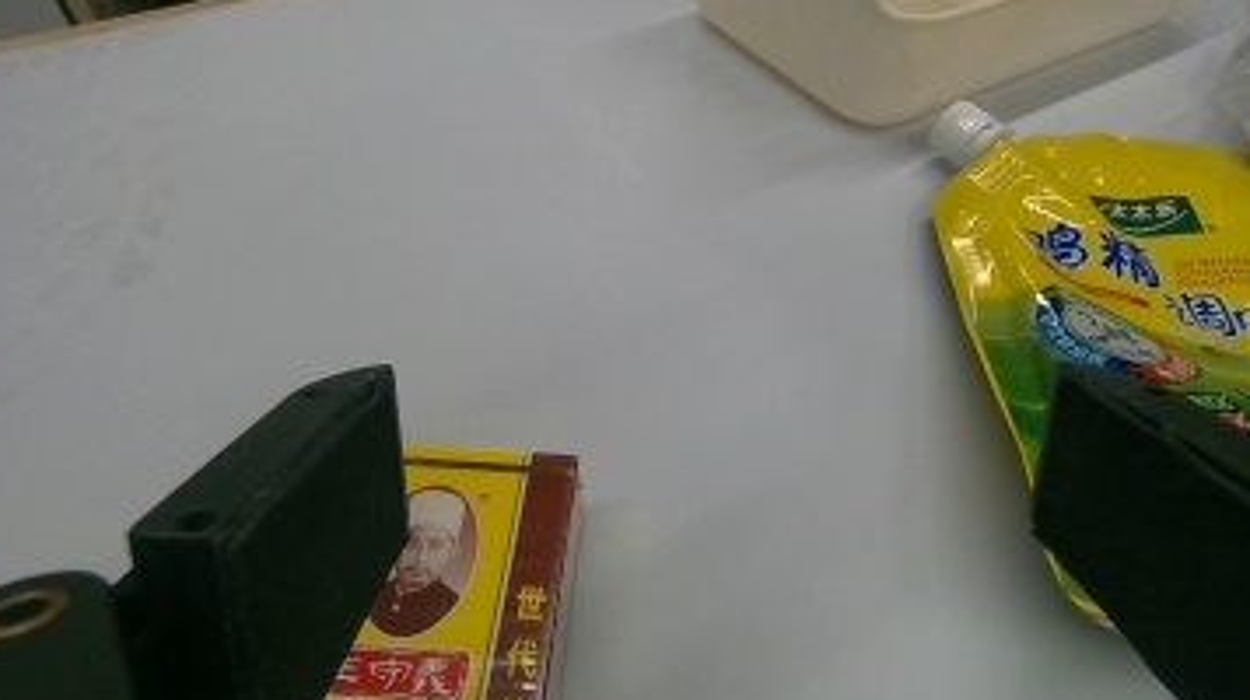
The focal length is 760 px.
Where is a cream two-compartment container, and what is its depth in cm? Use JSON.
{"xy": [947, 19], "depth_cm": 25.8}
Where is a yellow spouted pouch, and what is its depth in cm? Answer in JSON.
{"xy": [1188, 288], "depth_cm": 23.5}
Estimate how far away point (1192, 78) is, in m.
0.330
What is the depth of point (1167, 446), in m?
0.073
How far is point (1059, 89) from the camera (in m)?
0.323
